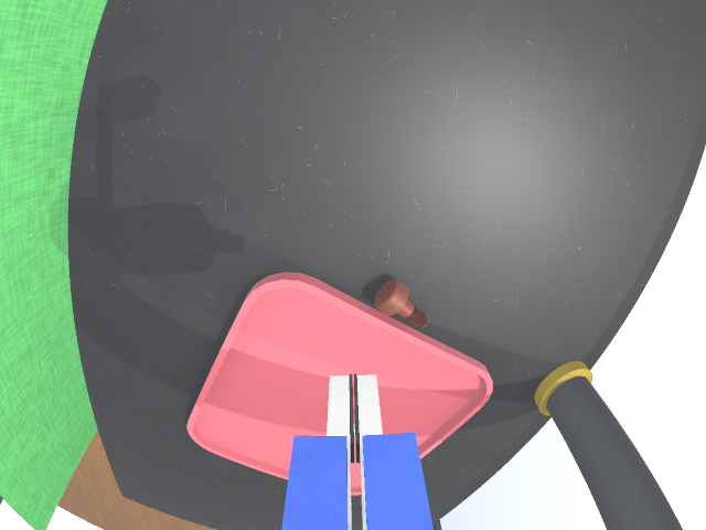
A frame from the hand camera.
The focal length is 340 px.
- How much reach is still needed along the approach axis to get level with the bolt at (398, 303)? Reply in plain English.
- The gripper's remaining advance to be level with the bolt at (398, 303) is 14.0 cm.
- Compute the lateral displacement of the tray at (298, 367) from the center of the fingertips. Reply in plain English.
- The off-center distance of the tray from the gripper centerline is 5.6 cm left.
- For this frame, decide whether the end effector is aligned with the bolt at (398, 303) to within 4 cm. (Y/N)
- N
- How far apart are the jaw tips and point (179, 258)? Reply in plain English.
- The distance separating point (179, 258) from the fingertips is 23.2 cm.
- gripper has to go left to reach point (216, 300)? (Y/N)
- Y
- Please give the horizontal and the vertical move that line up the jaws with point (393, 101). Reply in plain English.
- To aim the arm at point (393, 101), jog it 3.4 cm right and 12.7 cm up.
